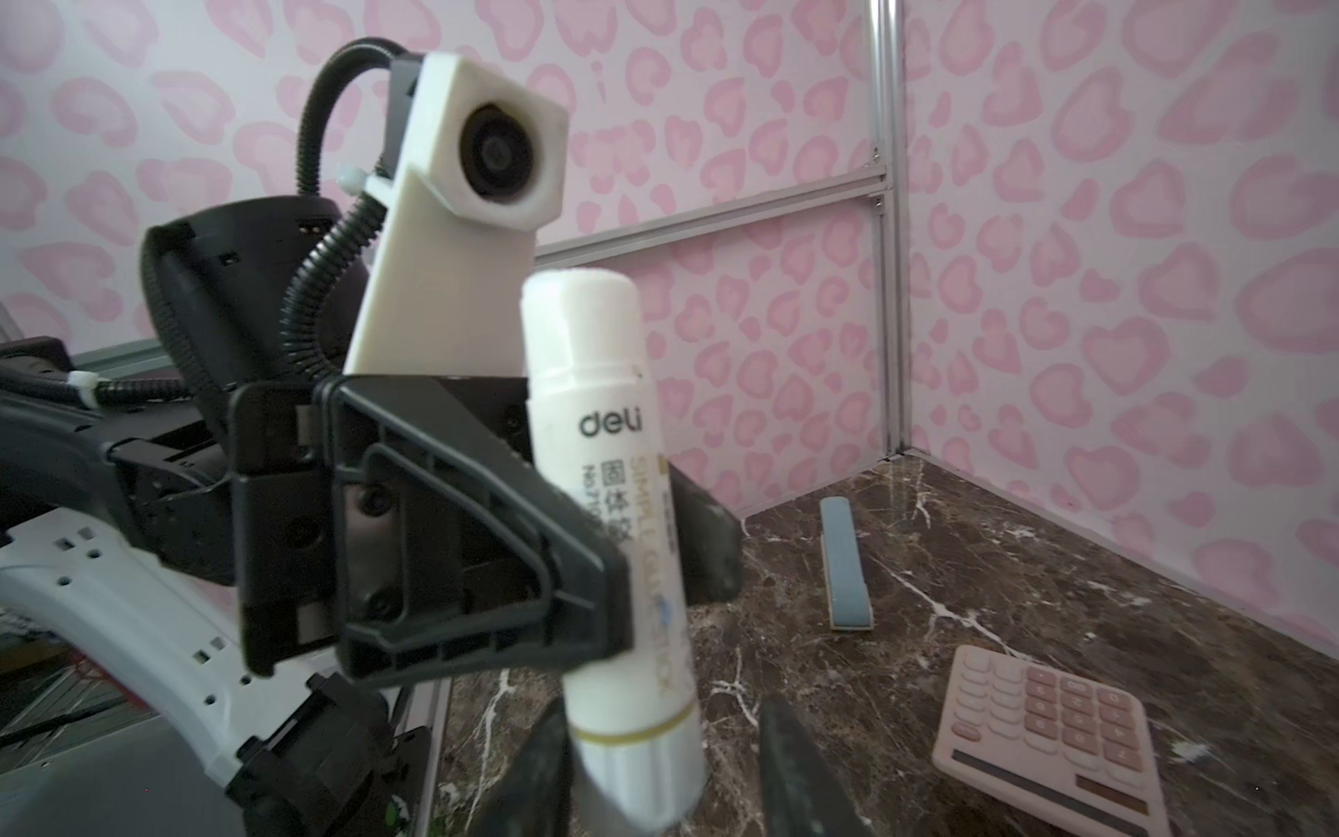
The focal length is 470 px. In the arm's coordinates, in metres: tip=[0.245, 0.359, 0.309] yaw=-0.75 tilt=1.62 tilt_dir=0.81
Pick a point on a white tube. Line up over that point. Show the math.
White tube: at (597, 440)
Spot straight below the gripper: (660, 688)
Error right in the image ≈ 0.000 m
Error up in the image ≈ 0.006 m
Image right, in the arm's axes = (cos(yaw), sin(yaw)) = (cos(-0.75), sin(-0.75)) = (0.732, -0.682)
Image up, in the arm's axes = (-sin(yaw), cos(yaw)) = (0.682, 0.732)
Move = error right · image right + error up · image up = 0.000 · (0.732, -0.682) + 0.006 · (0.682, 0.732) = (0.004, 0.004) m
Goal = tip + move = (0.245, 0.359) + (0.004, 0.004) = (0.249, 0.363) m
Length of the move = √(0.004² + 0.004²) = 0.006 m
Lined up before moving (within 0.02 m)? 0.006 < 0.02, so yes
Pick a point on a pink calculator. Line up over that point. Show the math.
Pink calculator: at (1043, 736)
Spot straight below the gripper: (660, 688)
Error right in the image ≈ 0.215 m
Error up in the image ≈ 0.150 m (measured parallel to the ground, though from here the point appears below the landing spot)
Image right, in the arm's axes = (cos(yaw), sin(yaw)) = (cos(-0.75), sin(-0.75)) = (0.732, -0.682)
Image up, in the arm's axes = (-sin(yaw), cos(yaw)) = (0.682, 0.732)
Move = error right · image right + error up · image up = 0.215 · (0.732, -0.682) + 0.150 · (0.682, 0.732) = (0.260, -0.037) m
Goal = tip + move = (0.245, 0.359) + (0.260, -0.037) = (0.505, 0.322) m
Length of the move = √(0.260² + (-0.037)²) = 0.263 m
Lined up before moving (within 0.02 m)? 0.263 ≥ 0.02, so no
